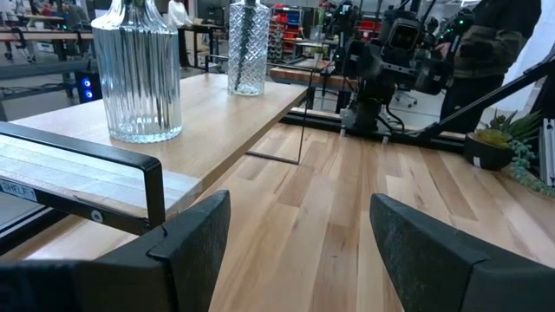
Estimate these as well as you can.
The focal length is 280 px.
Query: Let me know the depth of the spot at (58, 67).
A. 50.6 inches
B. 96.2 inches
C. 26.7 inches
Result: B.
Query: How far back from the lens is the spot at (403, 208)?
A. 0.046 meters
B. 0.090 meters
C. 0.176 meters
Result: B.
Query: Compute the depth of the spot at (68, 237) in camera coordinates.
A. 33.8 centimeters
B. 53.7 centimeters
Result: A.
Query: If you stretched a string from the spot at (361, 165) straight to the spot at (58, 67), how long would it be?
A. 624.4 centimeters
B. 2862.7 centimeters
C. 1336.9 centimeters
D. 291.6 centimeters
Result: D.
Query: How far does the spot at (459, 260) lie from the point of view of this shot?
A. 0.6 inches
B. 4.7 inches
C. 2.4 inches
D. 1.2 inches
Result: C.
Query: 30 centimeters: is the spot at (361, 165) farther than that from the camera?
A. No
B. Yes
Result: B.
